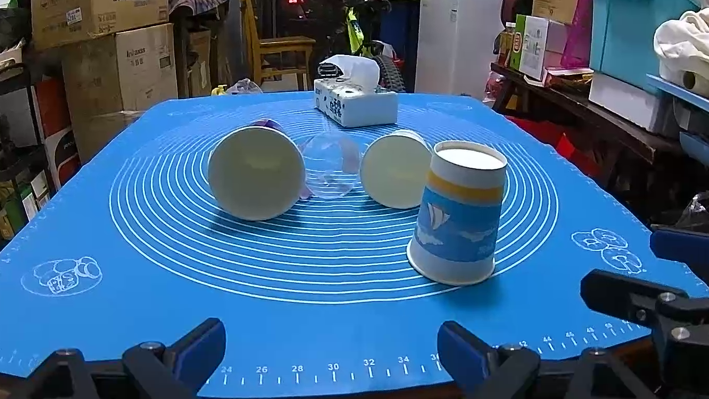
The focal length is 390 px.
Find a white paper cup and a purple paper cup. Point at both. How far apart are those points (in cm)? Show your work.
White paper cup: pixel (395, 169), depth ≈ 33.8 cm
Purple paper cup: pixel (255, 171), depth ≈ 31.3 cm
Offset across the image ≈ 11.9 cm
Depth offset = 33.8 - 31.3 = 2.5 cm
Distance = √(offset across the image² + depth offset²) = √(11.9² + 2.5²) = 12.2 cm
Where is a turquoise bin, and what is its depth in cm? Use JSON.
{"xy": [639, 28], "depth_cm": 59.4}
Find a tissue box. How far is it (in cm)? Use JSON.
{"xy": [356, 101], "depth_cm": 53.6}
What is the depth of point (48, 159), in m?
1.008
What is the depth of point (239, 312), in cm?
23.9
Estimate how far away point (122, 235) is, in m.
0.309
